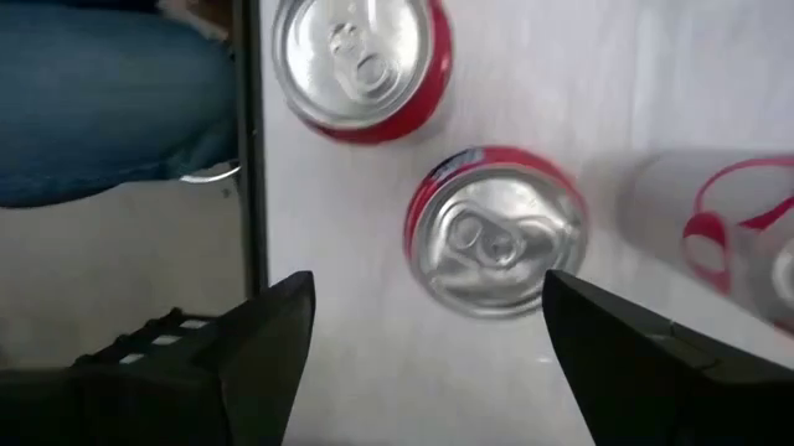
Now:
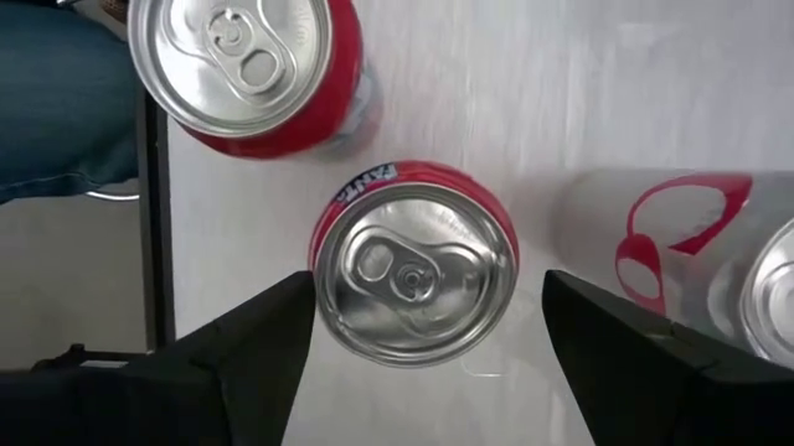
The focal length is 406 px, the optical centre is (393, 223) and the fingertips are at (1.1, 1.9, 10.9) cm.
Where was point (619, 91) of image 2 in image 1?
[690, 73]
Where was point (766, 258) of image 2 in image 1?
out of view
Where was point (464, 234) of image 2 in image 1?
[542, 210]
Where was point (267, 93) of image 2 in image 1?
[376, 91]
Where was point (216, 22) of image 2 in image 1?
[337, 34]
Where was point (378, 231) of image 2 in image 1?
[467, 206]
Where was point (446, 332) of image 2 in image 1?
[524, 292]
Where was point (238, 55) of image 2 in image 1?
[354, 60]
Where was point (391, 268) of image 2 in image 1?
[478, 237]
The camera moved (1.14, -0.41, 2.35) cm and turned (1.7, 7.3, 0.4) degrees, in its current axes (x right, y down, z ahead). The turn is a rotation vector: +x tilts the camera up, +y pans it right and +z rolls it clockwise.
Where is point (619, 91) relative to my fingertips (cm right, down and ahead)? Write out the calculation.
Match in image 1: (690, 73)
Lens distortion: small
Corrected for the turn = (690, 73) rotated by (-1.7, -7.3, -0.4) degrees = (614, 96)
Parallax in x = 614 − 619 = -5 px, too small to triangulate
Depth by eye ≈ 22.0 cm
Right of the camera ≈ 12.4 cm
Down from the camera ≈ -7.3 cm
From the fingertips = (right, down, depth) − fingertips = (12.4, -7.3, 22.0) − (1.1, 1.9, 10.9) = (11.3, -9.2, 11.1) cm
Between the fingers? no
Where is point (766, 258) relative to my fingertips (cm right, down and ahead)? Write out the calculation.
Match in image 1: out of view, so can't triangulate
Depth by eye ≈ 10.7 cm
Right of the camera ≈ 10.0 cm
Down from the camera ≈ 0.9 cm
From the fingertips = (right, down, depth) − fingertips = (10.0, 0.9, 10.7) − (1.1, 1.9, 10.9) = (8.9, -1.0, -0.2) cm
Between the fingers? no
